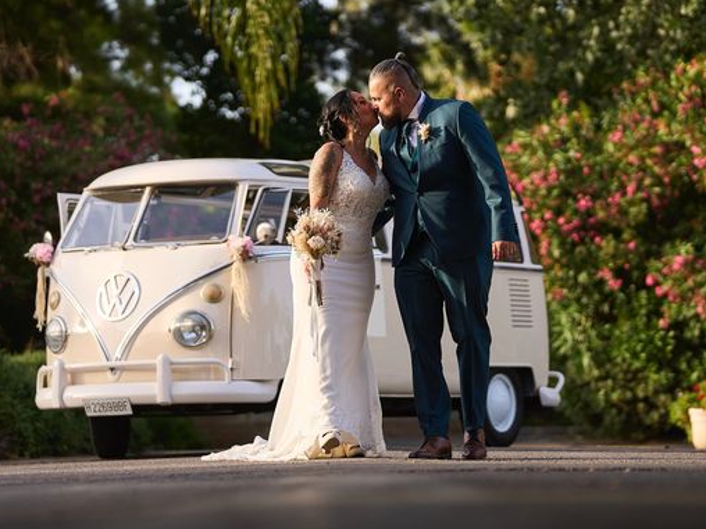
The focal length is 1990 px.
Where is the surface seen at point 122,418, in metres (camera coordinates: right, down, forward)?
(-1.67, 1.12, 14.45)

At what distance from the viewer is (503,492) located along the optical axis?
766 centimetres

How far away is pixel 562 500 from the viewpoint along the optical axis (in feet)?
23.5

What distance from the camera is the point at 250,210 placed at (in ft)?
45.1

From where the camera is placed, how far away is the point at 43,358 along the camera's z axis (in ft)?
59.6

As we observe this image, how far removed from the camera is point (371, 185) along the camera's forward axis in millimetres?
11487

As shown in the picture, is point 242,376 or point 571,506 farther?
point 242,376

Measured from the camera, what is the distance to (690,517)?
6.50m

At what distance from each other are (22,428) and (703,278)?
700cm

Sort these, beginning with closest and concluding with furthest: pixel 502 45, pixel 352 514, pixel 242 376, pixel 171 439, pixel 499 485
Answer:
pixel 352 514
pixel 499 485
pixel 242 376
pixel 171 439
pixel 502 45

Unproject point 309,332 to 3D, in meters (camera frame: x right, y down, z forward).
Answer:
(-0.26, 0.40, 11.70)

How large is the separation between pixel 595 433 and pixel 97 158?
8048mm

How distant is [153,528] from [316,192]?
17.1 ft

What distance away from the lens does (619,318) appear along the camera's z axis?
20.4 m

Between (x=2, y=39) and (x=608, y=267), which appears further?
(x=2, y=39)

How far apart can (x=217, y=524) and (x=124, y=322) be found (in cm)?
730

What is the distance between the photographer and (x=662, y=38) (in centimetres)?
2154

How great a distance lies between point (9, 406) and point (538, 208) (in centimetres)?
682

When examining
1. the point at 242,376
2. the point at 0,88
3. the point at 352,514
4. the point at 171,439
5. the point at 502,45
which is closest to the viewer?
the point at 352,514

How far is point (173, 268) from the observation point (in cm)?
1365

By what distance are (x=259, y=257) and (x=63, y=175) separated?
1184 centimetres

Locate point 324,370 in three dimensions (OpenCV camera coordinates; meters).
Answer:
(-0.17, 0.61, 11.55)
